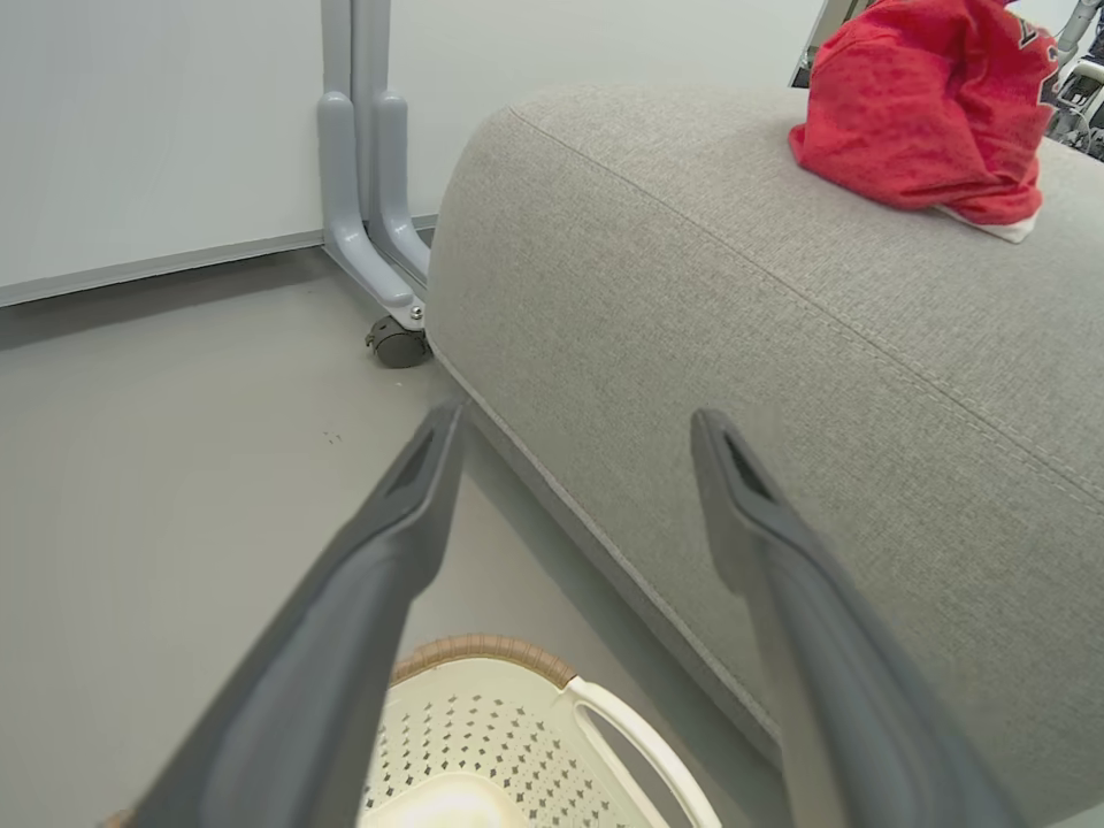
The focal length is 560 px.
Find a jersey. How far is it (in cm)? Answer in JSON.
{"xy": [918, 115], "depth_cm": 29.0}
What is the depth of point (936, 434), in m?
0.24
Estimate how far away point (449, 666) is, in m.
0.28
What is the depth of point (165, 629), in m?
0.39
